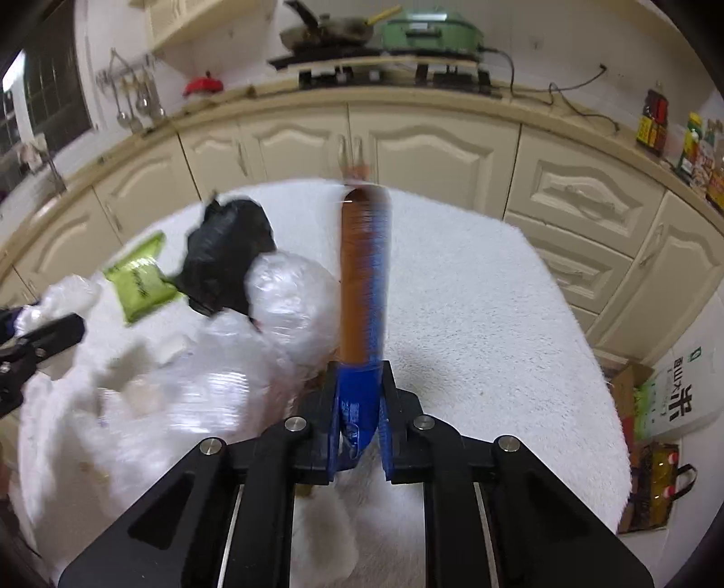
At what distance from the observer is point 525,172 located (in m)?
0.473

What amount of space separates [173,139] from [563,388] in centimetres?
123.1

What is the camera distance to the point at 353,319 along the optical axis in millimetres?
85

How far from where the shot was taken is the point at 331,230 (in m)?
0.237

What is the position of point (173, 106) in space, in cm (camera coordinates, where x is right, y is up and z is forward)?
(-104.9, 109.9, 106.7)

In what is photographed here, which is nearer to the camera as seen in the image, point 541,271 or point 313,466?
point 313,466

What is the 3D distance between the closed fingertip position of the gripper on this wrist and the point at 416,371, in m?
0.034

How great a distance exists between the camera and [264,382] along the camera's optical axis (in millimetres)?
96

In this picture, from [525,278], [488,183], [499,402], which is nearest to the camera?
[499,402]

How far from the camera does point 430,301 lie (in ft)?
0.566

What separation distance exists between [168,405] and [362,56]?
82.3cm

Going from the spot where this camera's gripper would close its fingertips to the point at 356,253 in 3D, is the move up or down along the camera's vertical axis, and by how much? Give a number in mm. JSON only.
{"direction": "up", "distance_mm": 49}

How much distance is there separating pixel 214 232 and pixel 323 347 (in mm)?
90

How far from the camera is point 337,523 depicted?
0.092 m

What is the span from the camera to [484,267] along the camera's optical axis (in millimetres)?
184

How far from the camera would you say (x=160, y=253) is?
9.74 inches

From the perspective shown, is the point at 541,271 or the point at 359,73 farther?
the point at 359,73

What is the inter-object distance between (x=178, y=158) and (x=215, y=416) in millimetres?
1143

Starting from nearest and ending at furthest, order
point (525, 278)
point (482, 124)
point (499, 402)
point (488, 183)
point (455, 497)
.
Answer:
1. point (455, 497)
2. point (499, 402)
3. point (525, 278)
4. point (482, 124)
5. point (488, 183)

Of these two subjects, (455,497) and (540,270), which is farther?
(540,270)

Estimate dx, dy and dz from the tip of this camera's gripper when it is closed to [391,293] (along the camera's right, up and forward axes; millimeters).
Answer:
(22, 38, 52)

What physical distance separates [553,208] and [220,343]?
0.670m

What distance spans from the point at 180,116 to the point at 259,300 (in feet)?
5.405

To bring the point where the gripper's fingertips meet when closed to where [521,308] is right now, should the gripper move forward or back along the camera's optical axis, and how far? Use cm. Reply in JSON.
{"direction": "forward", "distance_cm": 2.7}

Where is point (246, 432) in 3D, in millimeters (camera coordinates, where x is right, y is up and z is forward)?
(-39, -48, 85)

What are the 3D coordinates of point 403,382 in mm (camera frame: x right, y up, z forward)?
(25, -45, 138)

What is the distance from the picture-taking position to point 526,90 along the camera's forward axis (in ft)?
2.021
